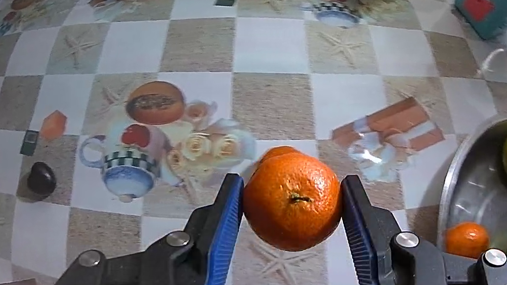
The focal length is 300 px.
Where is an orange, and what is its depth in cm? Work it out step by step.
Location: (292, 194)
Endpoints: (251, 177), (335, 226)
Size in the image = √((335 - 251)² + (226 - 177)²) = 97 px
Real size ≈ 3.6 cm
Distance from the camera = focal length · real size / size in the image = 300 · 3.6 / 97 = 11.1 cm
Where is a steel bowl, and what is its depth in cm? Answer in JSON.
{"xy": [476, 191], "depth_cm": 22.6}
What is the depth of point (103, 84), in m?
0.237
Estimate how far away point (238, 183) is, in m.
0.110
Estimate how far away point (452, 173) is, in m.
0.198
